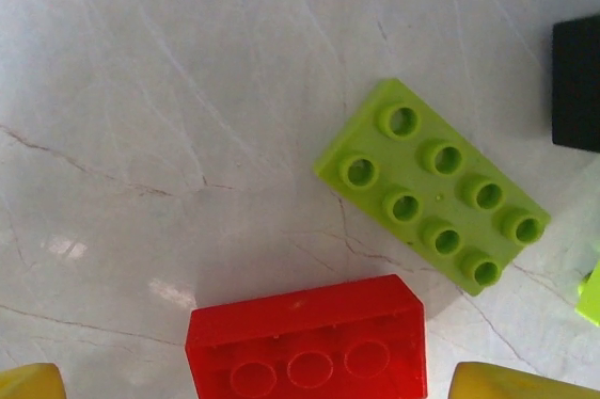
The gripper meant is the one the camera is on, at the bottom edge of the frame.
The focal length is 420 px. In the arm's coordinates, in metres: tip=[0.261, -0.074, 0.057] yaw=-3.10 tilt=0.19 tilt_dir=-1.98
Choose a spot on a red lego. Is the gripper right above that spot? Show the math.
Red lego: pixel (306, 370)
Where the gripper would land: (248, 334)
Error right in the picture ~ 0.016 m
Error up in the picture ~ -0.012 m
Picture right, in the arm's axes = (cos(yaw), sin(yaw)) = (cos(-3.10), sin(-3.10)) = (-0.999, -0.042)
Picture up, in the arm's axes = (-sin(yaw), cos(yaw)) = (0.042, -0.999)
Move = error right * picture right + error up * picture up = 0.016 * (-0.999, -0.042) + (-0.012) * (0.042, -0.999) = (-0.016, 0.011) m
Goal = tip + move = (0.261, -0.074) + (-0.016, 0.011) = (0.245, -0.063) m
Distance to move = sqrt((-0.016)**2 + 0.011**2) = 0.019 m
Lined up (within 0.02 m)? 0.019 < 0.02, so yes
